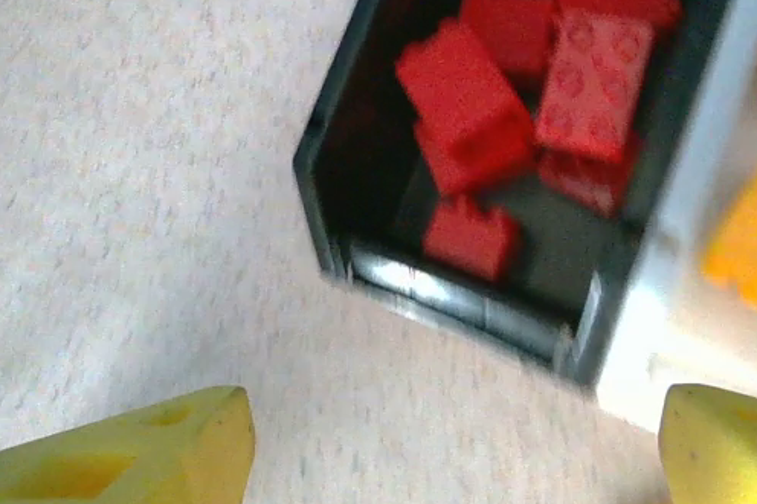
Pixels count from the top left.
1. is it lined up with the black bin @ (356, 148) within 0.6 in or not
no
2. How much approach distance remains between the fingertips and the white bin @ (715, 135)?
around 9 cm
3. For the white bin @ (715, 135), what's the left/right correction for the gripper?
right 7 cm
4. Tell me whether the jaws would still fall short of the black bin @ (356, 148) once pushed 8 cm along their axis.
yes
